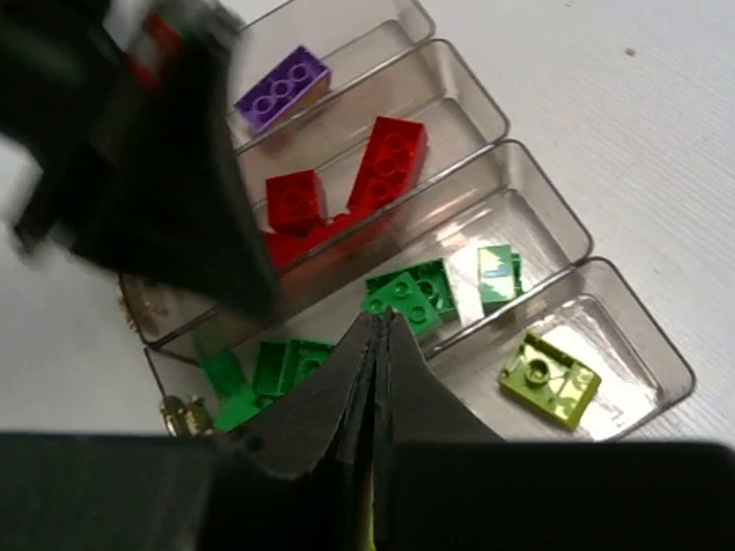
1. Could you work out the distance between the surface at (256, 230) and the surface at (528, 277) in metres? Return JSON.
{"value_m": 0.186}
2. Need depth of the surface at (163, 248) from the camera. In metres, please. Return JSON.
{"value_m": 0.235}
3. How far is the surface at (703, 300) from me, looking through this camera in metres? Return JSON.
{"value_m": 0.344}
